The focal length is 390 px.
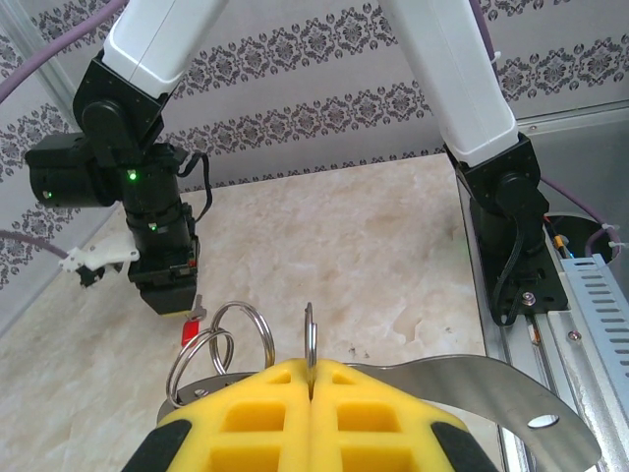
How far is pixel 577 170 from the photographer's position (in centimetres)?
51.4

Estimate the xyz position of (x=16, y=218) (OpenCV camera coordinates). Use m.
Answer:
(-0.531, -0.037, 0.696)

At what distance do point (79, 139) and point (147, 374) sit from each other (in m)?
0.28

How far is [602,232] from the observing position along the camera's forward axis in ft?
1.37

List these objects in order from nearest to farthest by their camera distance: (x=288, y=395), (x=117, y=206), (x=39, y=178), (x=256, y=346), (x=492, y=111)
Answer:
(x=288, y=395) < (x=492, y=111) < (x=39, y=178) < (x=256, y=346) < (x=117, y=206)

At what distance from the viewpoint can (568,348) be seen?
340 mm

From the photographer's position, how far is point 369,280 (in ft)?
1.56

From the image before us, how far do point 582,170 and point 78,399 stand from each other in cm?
70.7

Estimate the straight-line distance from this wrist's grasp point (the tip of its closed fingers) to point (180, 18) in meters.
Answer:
0.28

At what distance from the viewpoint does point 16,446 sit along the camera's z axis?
0.44 metres

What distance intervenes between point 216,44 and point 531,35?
0.51 m

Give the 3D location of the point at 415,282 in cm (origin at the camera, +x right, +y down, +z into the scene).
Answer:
(12.5, 5.1, 45.2)

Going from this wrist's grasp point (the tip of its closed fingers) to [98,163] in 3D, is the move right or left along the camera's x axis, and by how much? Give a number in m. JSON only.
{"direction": "left", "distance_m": 0.190}

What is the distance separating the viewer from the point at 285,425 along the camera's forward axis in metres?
0.07

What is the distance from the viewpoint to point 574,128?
1.936 feet

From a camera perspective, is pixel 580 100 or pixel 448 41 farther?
pixel 580 100

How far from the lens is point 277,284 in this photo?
1.696ft

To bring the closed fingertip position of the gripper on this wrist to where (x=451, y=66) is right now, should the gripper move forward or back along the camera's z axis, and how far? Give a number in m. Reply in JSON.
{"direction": "forward", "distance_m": 0.210}

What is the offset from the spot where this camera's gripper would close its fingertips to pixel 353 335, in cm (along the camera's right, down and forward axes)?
(4.8, 7.0, 32.6)

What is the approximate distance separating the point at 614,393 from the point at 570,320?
2.88 inches

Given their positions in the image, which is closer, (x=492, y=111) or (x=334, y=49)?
(x=492, y=111)

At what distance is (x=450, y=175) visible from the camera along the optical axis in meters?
0.59

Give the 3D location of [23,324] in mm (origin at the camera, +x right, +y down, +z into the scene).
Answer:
(-463, 137, 620)

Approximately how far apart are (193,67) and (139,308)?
1.469ft

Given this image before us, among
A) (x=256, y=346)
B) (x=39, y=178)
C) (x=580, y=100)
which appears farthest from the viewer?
(x=580, y=100)

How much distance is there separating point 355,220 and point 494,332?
0.26 m
